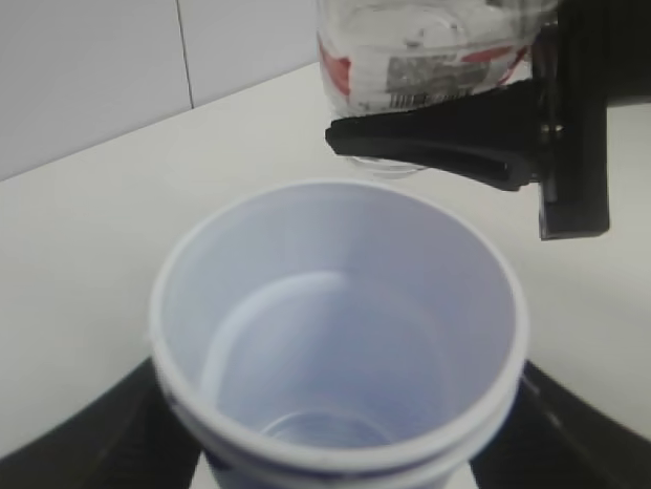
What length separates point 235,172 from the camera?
1.449ft

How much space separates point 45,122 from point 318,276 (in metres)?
0.391

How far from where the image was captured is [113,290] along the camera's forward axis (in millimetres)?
334

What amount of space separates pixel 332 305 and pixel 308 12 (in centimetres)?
54.1

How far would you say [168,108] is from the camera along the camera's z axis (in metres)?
0.505

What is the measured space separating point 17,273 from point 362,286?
0.992ft

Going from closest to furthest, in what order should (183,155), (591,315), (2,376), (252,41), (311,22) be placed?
(2,376) → (591,315) → (183,155) → (252,41) → (311,22)

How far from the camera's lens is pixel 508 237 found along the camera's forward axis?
1.300 feet

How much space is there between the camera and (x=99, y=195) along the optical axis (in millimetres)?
408

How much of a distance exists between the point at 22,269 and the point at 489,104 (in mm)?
320

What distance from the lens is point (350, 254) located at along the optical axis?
0.401 feet

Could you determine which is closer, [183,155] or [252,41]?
[183,155]

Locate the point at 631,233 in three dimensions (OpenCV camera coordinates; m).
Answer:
(0.239, -0.009, 0.407)

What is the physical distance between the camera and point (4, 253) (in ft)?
1.165

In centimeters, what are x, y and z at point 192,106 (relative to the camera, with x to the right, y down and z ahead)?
(-13.7, -14.2, 52.9)

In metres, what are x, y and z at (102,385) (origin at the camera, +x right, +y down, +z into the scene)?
(-0.120, 0.076, 0.281)

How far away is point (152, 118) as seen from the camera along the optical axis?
0.497 metres

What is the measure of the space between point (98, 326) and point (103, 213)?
114mm

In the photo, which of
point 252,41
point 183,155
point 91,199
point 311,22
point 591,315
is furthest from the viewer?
point 311,22

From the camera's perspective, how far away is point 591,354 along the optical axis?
12.47 inches

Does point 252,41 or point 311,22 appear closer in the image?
point 252,41

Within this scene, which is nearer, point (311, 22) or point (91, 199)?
point (91, 199)

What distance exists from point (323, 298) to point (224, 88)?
0.470 meters
